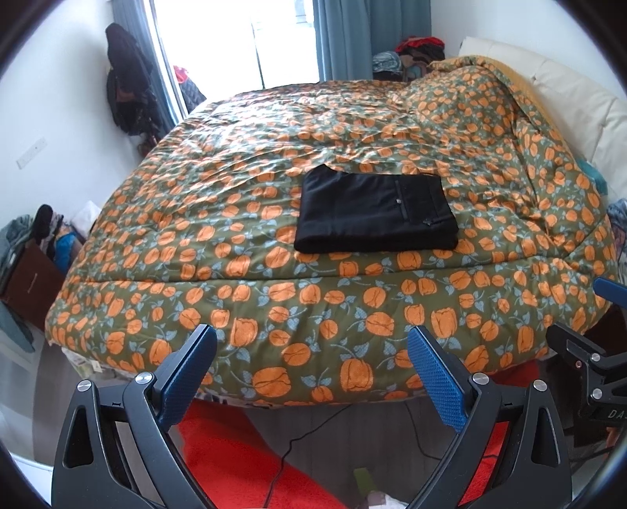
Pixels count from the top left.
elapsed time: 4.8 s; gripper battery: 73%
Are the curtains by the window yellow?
No, they're blue.

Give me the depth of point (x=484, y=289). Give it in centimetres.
About 33.8 cm

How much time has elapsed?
The elapsed time is 4.8 s.

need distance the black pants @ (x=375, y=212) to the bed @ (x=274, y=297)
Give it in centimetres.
About 24.8 cm

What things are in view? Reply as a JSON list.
["bed", "patterned bedcover", "folded black garment", "curtains", "window", "headboard", "gripper fingers", "red fabric", "cables", "piles of clothes"]

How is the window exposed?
Overexposed, almost pure white.

